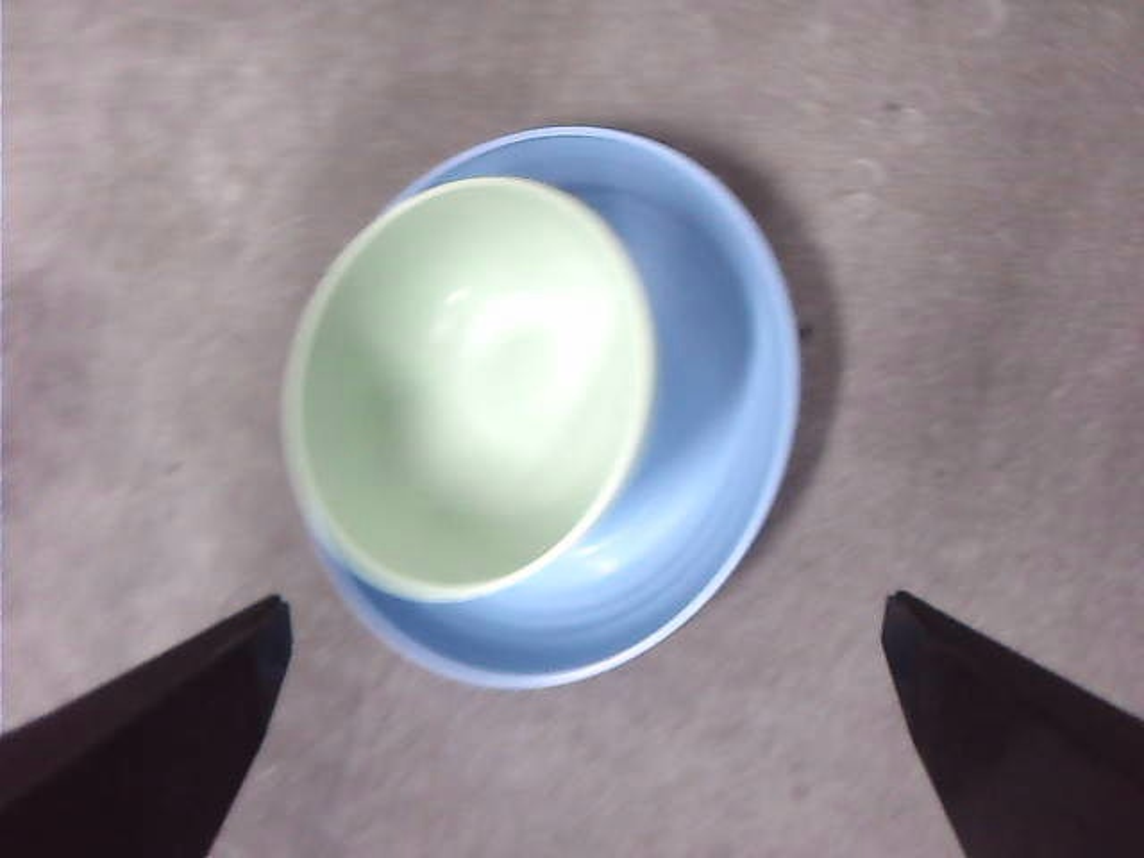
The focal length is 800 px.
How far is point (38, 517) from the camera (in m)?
0.423
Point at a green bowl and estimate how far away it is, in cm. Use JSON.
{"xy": [467, 397], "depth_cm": 32.1}
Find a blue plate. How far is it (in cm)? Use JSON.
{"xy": [681, 526], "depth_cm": 28.2}
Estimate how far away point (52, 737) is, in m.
0.082
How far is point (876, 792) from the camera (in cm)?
25.0
